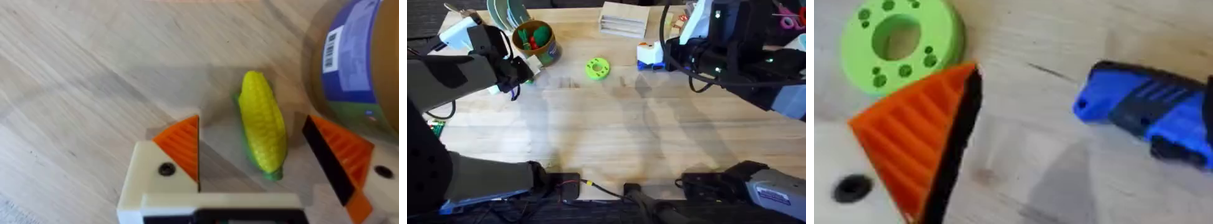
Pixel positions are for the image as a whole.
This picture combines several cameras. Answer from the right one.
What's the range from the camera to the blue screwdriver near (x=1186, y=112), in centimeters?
approximately 29.4 centimeters
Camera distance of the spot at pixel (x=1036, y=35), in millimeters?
approximately 374 millimeters
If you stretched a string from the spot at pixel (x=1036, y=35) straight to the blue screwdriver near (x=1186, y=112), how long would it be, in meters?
approximately 0.131 meters
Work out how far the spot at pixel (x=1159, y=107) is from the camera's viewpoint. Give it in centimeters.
approximately 30.1 centimeters
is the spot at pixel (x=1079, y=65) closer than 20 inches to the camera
yes
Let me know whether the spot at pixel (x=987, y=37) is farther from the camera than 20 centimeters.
yes
